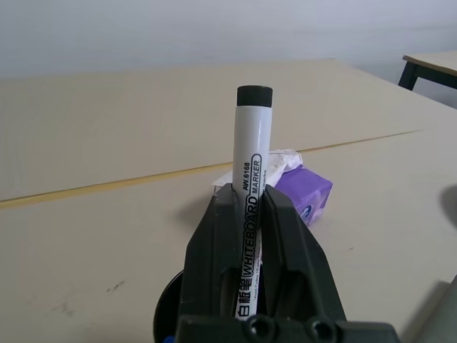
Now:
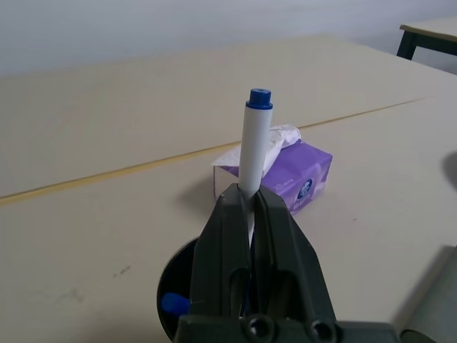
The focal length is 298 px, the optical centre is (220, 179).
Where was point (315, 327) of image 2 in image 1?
on the gripper
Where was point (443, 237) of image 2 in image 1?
[439, 272]
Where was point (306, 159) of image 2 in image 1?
[307, 185]
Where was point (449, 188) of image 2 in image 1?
[446, 223]
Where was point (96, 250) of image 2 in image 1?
[91, 263]
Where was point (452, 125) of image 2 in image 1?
[451, 159]
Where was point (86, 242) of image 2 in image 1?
[82, 254]
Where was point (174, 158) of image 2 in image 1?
[175, 174]
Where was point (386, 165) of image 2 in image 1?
[385, 195]
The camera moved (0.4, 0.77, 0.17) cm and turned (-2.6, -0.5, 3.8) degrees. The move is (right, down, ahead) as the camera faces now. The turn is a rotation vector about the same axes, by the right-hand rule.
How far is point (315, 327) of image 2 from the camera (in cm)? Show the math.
Match in image 1: it moves with the camera, so can't triangulate
Estimated depth ≈ 6.0 cm
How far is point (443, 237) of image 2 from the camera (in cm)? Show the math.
Match in image 1: (439, 272)
Lens distortion: small
Without the rotation = (439, 272) rotated by (2.6, 0.5, -3.8) degrees = (446, 243)
Shift in y = 243 − 237 = 6 px, too small to triangulate
Estimated depth ≈ 32.5 cm
